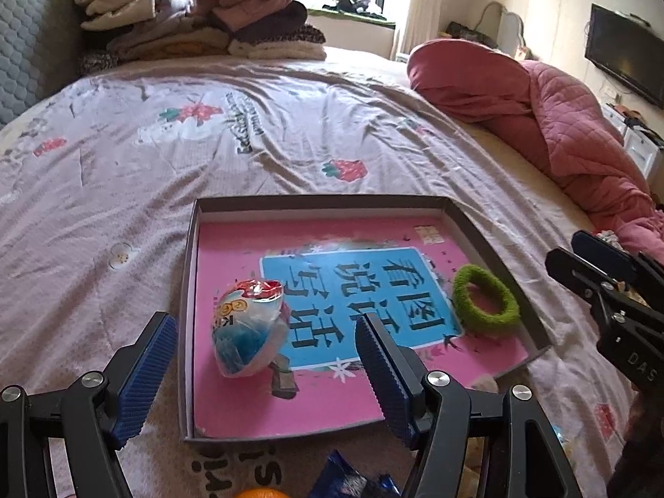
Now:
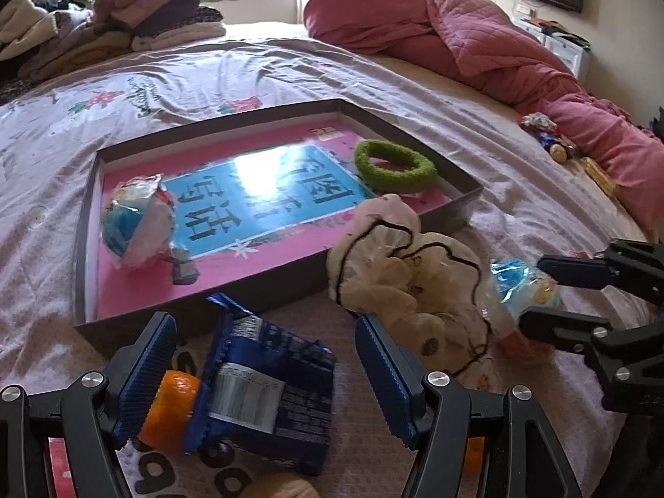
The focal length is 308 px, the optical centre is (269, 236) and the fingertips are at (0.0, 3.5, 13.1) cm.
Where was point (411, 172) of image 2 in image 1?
[500, 317]
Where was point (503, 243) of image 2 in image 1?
[548, 395]
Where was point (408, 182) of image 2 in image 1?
[495, 327]
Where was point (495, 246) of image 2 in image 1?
[541, 396]
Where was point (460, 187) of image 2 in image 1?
[535, 338]
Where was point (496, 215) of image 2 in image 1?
[552, 363]
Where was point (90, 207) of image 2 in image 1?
[188, 276]
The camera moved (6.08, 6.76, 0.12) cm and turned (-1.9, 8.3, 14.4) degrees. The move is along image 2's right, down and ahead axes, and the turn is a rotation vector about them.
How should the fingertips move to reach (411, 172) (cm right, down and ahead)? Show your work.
Match in image 1: (500, 317)
Lens distortion: too large to triangulate
Depth by eye ≈ 23.0 cm
Right of the camera ≈ 11.6 cm
Down from the camera ≈ -5.2 cm
Offset = (right, down, depth) - fingertips = (11.6, -5.2, 23.0) - (0.0, 3.5, 13.1) = (11.6, -8.7, 9.9) cm
Would the fingertips close on that exact spot? no
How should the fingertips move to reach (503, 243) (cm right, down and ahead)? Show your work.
Match in image 1: (548, 395)
Lens distortion: too large to triangulate
Depth by eye ≈ 20.0 cm
Right of the camera ≈ 19.3 cm
Down from the camera ≈ 0.6 cm
Offset = (right, down, depth) - fingertips = (19.3, 0.6, 20.0) - (0.0, 3.5, 13.1) = (19.3, -2.9, 6.9) cm
Would the fingertips close on that exact spot? no
